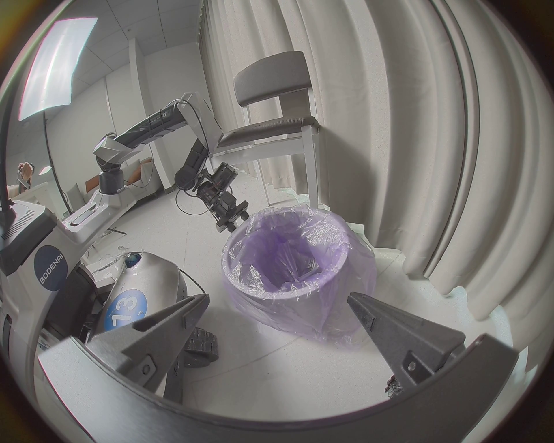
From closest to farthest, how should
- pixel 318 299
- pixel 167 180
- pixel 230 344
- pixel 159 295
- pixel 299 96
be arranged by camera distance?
pixel 318 299
pixel 159 295
pixel 230 344
pixel 299 96
pixel 167 180

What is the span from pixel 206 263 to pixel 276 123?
58.7 centimetres

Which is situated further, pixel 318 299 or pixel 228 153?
pixel 228 153

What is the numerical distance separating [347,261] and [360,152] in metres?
0.42

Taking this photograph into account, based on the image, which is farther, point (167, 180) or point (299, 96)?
point (167, 180)

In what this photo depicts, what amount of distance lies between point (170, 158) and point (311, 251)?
10.303ft

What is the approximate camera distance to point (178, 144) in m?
2.27

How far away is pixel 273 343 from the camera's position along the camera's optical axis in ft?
1.03

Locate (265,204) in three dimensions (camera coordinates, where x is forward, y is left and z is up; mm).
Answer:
(963, 69, 112)

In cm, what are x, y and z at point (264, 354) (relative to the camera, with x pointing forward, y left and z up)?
(28.8, 2.9, -32.0)

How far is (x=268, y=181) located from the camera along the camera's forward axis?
1.22 meters

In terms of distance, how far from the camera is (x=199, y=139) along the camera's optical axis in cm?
30.6

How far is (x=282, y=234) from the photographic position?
350 mm

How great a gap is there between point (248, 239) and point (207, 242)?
1.765 ft

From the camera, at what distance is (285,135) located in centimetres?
37.5

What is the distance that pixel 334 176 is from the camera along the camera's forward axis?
0.54 m

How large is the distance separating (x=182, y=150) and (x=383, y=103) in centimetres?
310.6

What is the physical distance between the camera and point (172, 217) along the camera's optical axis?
1.18 m

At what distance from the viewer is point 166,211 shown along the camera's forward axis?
1343 mm

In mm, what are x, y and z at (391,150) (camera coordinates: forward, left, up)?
(291, -283, 175)

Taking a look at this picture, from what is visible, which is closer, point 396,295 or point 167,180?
point 396,295

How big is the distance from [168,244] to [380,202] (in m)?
1.08

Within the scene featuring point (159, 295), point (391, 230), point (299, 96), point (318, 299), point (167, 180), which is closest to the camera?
point (318, 299)
